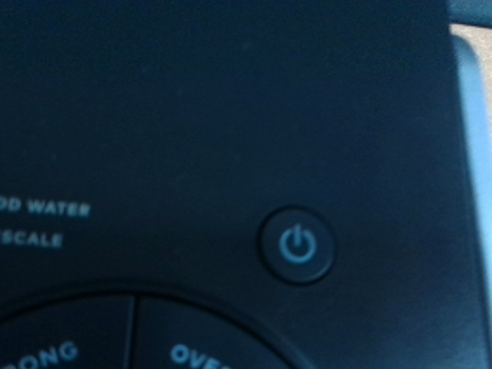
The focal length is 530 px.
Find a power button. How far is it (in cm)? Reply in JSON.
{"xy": [298, 248], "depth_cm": 8.1}
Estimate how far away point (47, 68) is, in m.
0.084
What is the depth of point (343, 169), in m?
0.087
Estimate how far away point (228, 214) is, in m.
0.081
